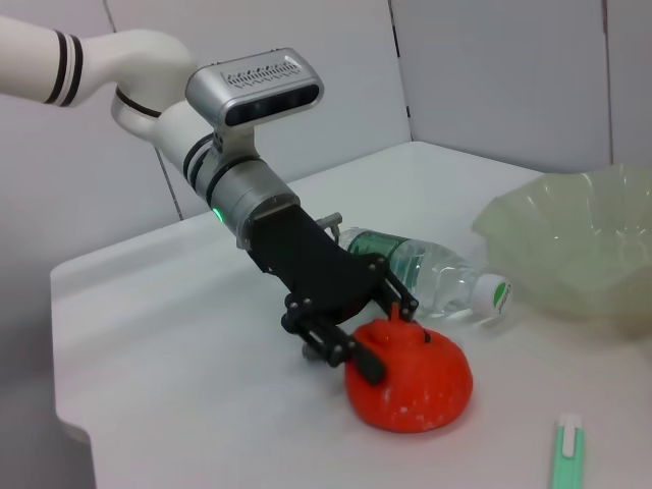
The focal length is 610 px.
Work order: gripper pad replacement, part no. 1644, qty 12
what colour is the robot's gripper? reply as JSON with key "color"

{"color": "black"}

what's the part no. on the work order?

Part no. 1644

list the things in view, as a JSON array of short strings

["robot arm with black gripper", "camera mounted on arm", "red rounded object", "clear plastic bottle", "pale green bowl", "green and white handheld item", "white table"]

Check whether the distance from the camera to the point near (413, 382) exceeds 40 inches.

nope

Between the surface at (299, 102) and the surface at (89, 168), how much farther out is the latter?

about 17.1 inches

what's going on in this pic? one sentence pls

A white robot arm with a black gripper is reaching for a red rounded object on a white table, with a plastic bottle and a pale bowl nearby.

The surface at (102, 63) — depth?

about 20.2 inches

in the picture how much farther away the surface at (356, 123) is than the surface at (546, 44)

about 11.5 inches

